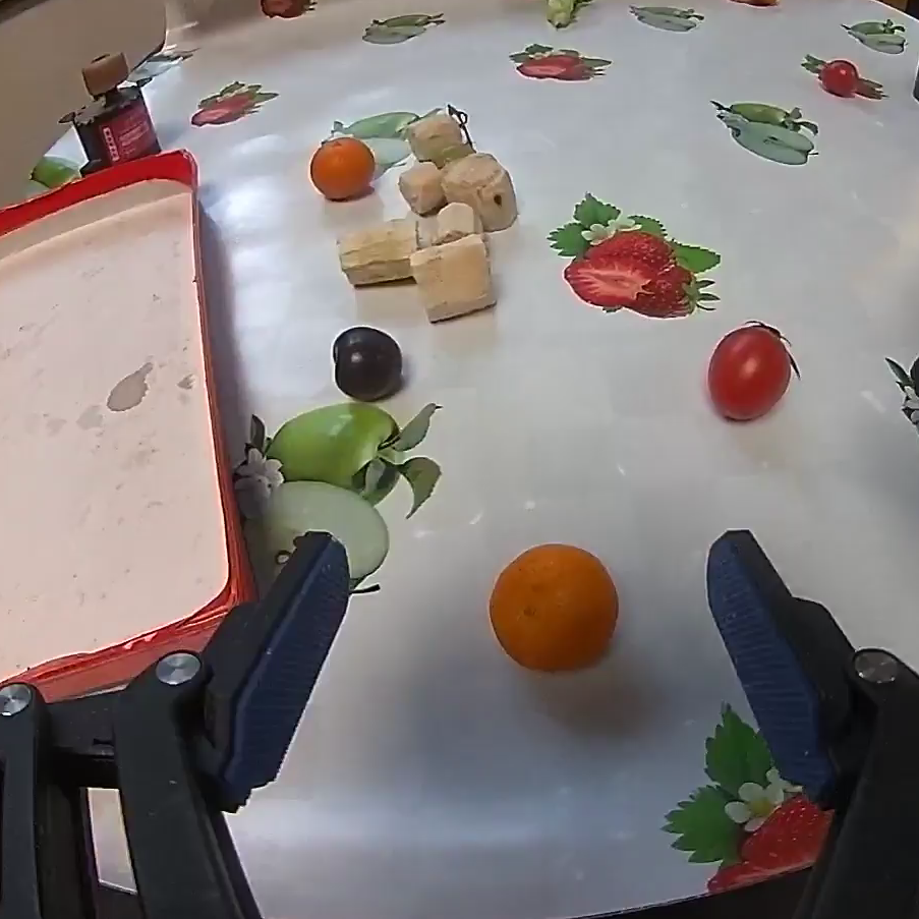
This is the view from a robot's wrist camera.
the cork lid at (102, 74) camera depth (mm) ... 321
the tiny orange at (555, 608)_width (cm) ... 4
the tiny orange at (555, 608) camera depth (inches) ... 6
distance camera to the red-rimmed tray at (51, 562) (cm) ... 18
